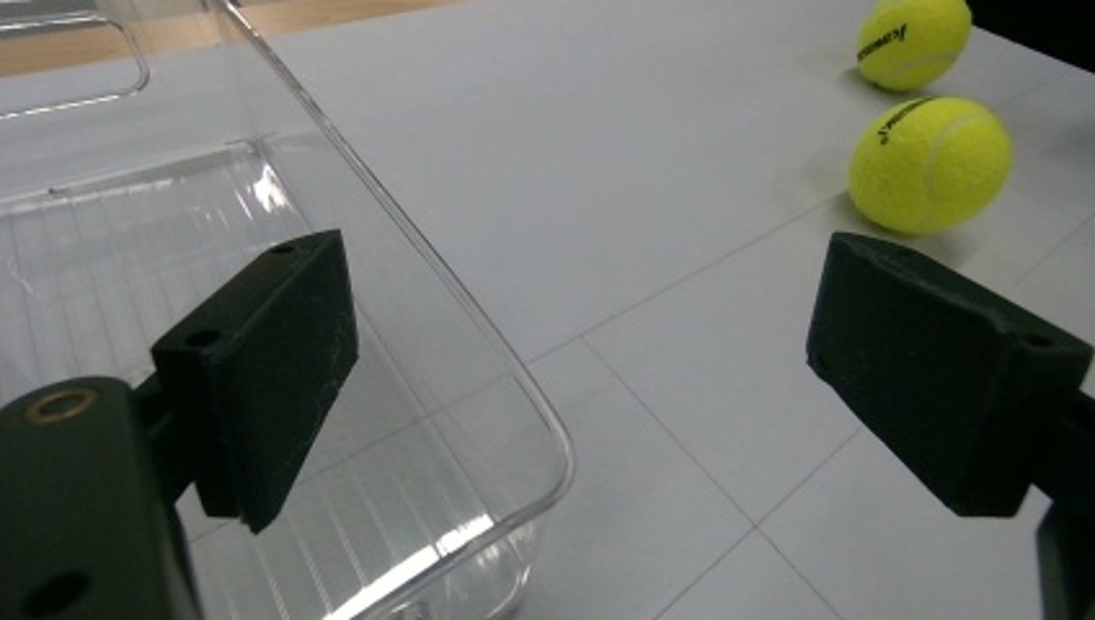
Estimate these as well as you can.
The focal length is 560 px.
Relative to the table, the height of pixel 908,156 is 1.8 inches.
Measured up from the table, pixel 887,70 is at 0.8 inches.
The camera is 6.7 inches above the table.
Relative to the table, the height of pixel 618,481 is 0.0 inches.
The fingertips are 3.7 inches off the table.
